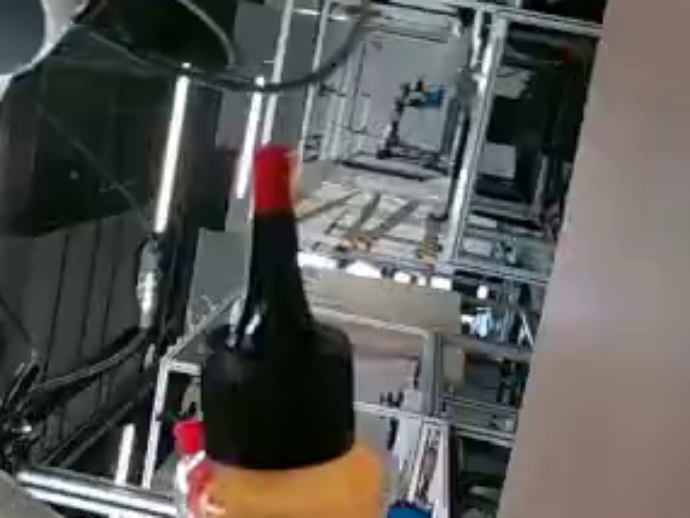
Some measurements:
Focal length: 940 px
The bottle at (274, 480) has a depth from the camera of 12.4 centimeters.
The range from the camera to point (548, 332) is 125.1 centimeters.
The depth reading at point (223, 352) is 12.7 centimeters.
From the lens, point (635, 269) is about 83.1 centimeters away.
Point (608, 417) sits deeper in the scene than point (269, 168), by 69.8 centimeters.
